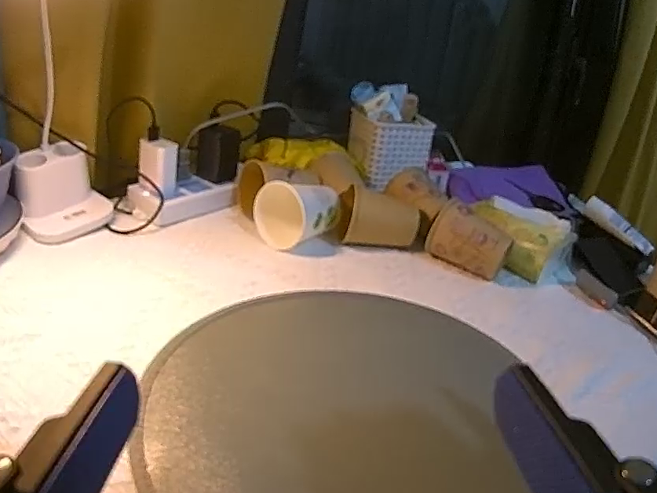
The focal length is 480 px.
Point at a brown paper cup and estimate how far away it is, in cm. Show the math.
Pixel: (461, 239)
Endpoints: (433, 222), (505, 258)
Size in the image = √((505 - 433)² + (258 - 222)²) = 80 px
Actual size ≈ 9.2 cm
Depth = focal length · actual size / size in the image = 480 · 9.2 / 80 = 55.2 cm
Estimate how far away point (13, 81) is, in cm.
43.2
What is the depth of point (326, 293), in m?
0.45
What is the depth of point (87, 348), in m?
0.33
